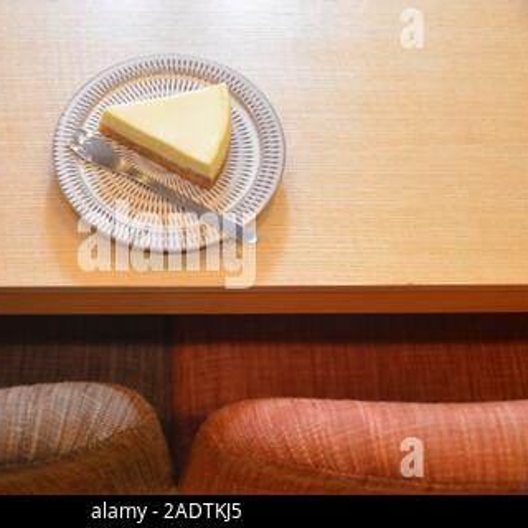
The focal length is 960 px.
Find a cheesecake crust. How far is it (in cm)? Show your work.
Position in the image: (162, 160)
Endpoints: (99, 129), (215, 182)
Span in the image = sqrt((215 - 99)^2 + (182 - 129)^2) = 128 px
True span ≈ 9.7 cm
Distance from the camera = focal length * true span / span in the image = 960 * 9.7 / 128 = 72.8 cm
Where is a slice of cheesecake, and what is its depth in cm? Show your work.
Position in the image: (177, 131)
Endpoints: (99, 122), (230, 137)
Span in the image = sqrt((230 - 99)^2 + (137 - 122)^2) = 132 px
True span ≈ 9.9 cm
Distance from the camera = focal length * true span / span in the image = 960 * 9.9 / 132 = 72.0 cm
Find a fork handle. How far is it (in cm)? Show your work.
Position in the image: (192, 205)
Endpoints: (126, 169), (256, 241)
Span in the image = sqrt((256 - 126)^2 + (241 - 169)^2) = 149 px
True span ≈ 11.3 cm
Distance from the camera = focal length * true span / span in the image = 960 * 11.3 / 149 = 72.8 cm
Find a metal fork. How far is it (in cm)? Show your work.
Position in the image: (142, 177)
Endpoints: (75, 139), (256, 241)
Span in the image = sqrt((256 - 75)^2 + (241 - 139)^2) = 208 px
True span ≈ 16.0 cm
Distance from the camera = focal length * true span / span in the image = 960 * 16.0 / 208 = 73.8 cm
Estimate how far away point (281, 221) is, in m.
0.74
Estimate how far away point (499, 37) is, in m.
0.79
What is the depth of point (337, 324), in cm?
86.5
